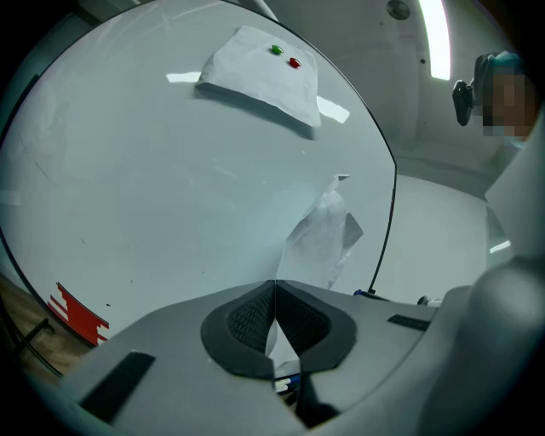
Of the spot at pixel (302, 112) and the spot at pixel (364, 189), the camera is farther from the spot at pixel (364, 189).
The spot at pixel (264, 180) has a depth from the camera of 15.9 cm.
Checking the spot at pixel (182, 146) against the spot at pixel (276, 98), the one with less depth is the spot at pixel (182, 146).
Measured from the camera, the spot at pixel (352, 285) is 27.1 cm away.
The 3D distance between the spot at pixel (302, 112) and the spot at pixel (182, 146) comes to 18.9 cm.
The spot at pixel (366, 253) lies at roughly 29.4 cm from the camera.
